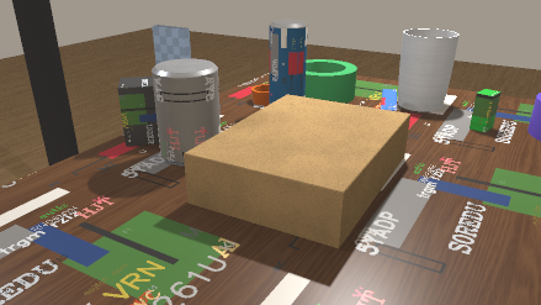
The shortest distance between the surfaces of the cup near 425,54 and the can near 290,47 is 15 cm.
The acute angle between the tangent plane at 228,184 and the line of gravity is 0 deg.
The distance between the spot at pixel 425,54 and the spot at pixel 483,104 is 11 cm.
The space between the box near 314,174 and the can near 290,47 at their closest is 5 cm.
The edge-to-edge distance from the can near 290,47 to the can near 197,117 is 13 cm.
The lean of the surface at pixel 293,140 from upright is 90 deg.
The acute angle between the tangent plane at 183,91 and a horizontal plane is 90 deg.
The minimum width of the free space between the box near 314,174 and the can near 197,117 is 3 cm.
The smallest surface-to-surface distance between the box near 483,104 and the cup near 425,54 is 7 cm.
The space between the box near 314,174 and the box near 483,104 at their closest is 15 cm.
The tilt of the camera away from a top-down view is 66 deg.
